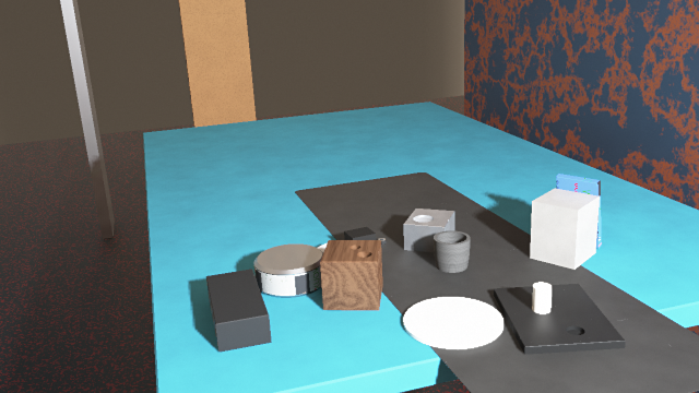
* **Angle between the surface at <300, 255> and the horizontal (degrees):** 0 degrees
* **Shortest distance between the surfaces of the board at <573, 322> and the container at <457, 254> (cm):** 6.8cm
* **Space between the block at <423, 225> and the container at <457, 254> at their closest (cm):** 1.7cm
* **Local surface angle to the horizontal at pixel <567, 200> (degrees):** 0 degrees
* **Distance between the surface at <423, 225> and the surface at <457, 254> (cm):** 7.9cm
